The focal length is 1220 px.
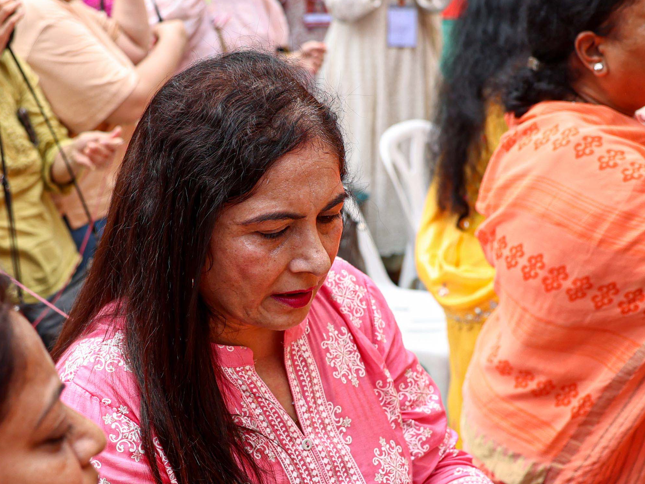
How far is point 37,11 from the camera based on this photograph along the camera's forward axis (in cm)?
371

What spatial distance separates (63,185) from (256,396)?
6.55 ft

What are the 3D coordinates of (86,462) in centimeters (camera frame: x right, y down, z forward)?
(-23, 21, 117)

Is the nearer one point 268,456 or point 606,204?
point 268,456

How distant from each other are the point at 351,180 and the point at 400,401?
0.51 m

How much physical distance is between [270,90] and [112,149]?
1.79 metres

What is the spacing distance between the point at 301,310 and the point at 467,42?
193 centimetres

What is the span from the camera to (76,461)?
1139mm

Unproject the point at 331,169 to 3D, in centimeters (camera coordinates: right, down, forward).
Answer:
(1, -10, 169)

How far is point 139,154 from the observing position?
5.50ft

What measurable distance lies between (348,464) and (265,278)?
32cm

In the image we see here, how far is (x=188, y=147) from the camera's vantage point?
5.31ft

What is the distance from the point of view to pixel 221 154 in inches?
63.4

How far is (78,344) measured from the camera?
1.69 meters

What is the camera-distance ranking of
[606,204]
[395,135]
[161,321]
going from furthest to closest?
[395,135], [606,204], [161,321]

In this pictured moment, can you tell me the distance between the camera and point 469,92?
338cm

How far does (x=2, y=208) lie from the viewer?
3424 millimetres

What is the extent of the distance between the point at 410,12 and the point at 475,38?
7.86 feet

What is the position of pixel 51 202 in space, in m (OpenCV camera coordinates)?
(-0.80, -0.12, 3.59)

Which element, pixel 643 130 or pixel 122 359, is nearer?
pixel 122 359

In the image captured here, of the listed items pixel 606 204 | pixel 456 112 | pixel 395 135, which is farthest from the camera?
pixel 395 135

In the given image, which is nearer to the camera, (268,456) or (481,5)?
(268,456)

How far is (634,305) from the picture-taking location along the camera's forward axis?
2.54 metres
